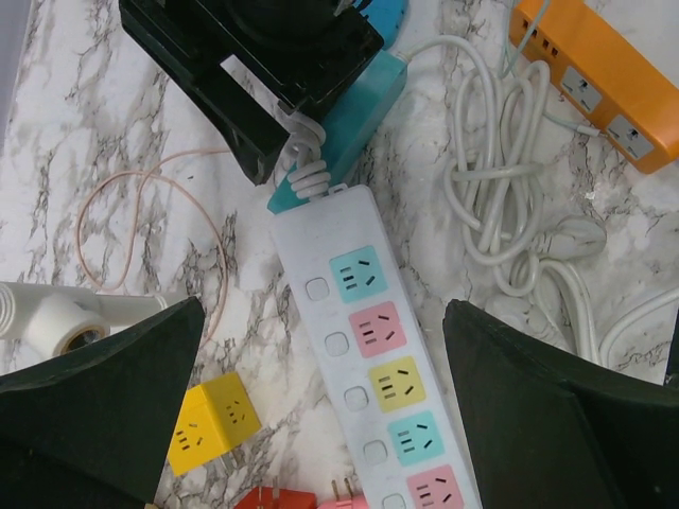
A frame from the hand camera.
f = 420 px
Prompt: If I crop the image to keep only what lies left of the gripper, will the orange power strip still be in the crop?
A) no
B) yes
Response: A

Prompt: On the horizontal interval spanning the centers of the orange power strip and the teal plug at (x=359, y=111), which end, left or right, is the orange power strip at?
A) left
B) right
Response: B

